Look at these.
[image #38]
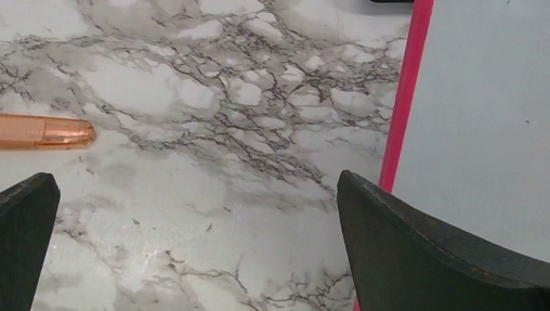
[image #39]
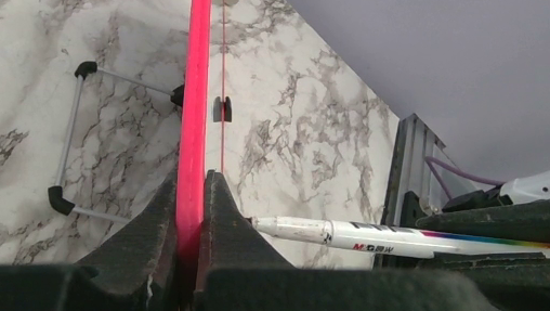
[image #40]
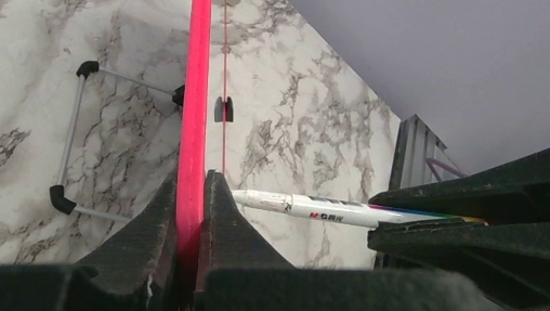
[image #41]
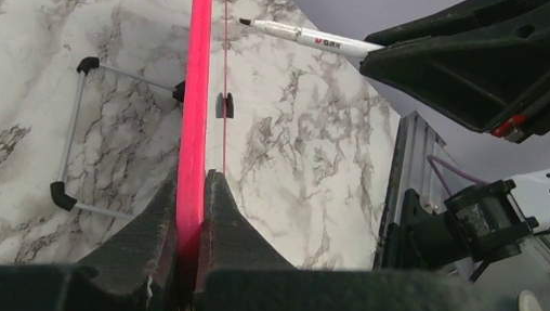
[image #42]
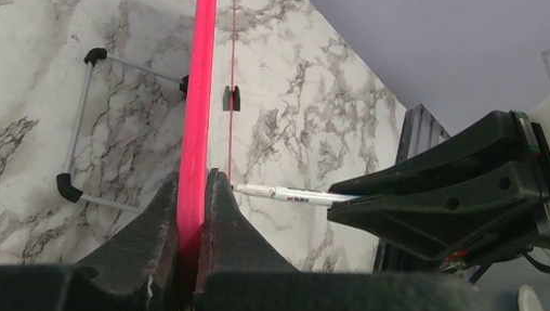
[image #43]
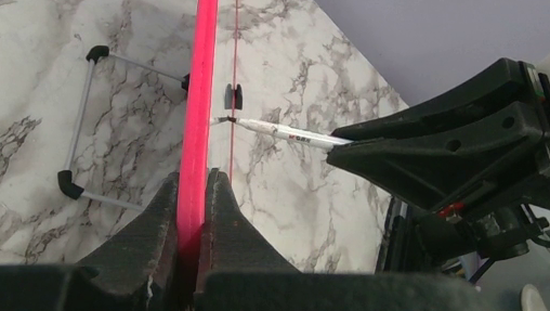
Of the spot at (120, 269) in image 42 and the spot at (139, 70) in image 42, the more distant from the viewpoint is the spot at (139, 70) in image 42.
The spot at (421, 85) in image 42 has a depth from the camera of 34.0 inches.
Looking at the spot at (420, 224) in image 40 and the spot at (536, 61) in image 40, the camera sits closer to the spot at (420, 224) in image 40.
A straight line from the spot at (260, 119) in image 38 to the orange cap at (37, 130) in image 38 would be 7.0 inches long.
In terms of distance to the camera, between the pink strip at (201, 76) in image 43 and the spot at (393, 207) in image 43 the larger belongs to the spot at (393, 207) in image 43.
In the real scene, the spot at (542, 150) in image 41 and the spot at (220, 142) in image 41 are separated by 25.3 inches, point to point.
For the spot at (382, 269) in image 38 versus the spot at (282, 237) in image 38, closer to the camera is the spot at (382, 269) in image 38.
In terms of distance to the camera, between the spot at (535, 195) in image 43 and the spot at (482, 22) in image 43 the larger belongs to the spot at (482, 22) in image 43.
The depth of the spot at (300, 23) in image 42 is 29.1 inches.
